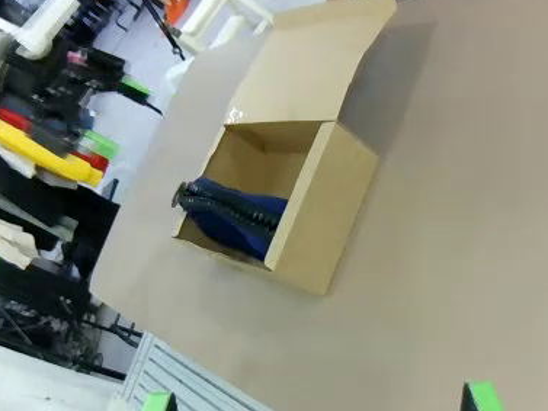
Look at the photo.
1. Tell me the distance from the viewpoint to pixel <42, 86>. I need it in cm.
51.5cm
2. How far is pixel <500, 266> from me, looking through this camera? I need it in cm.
44.6cm
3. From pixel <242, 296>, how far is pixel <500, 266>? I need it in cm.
36.1cm
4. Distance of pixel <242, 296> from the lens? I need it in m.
0.698m
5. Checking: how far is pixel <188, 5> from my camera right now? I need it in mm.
4329mm
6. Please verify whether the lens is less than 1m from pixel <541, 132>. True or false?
True
